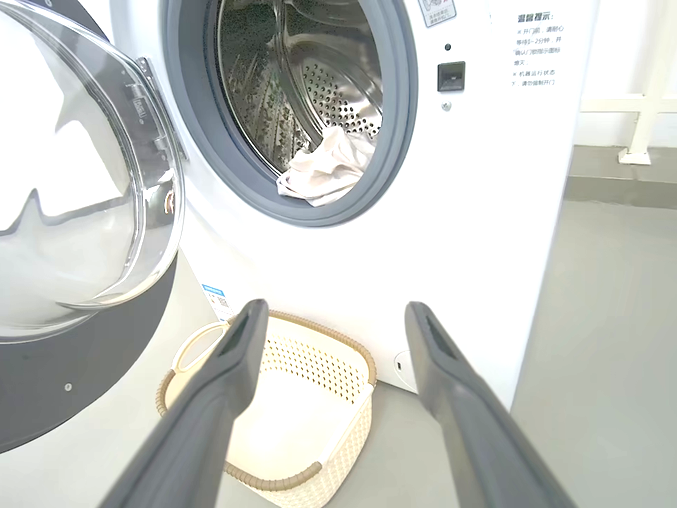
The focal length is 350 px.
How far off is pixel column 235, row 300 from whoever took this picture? Looks like 0.607 m.
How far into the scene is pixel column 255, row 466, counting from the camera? 0.467 m.
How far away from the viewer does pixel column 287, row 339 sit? The depth is 0.543 m.
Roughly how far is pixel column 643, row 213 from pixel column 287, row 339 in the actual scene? Just about 0.816 m.
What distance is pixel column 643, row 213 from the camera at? About 0.752 m from the camera.
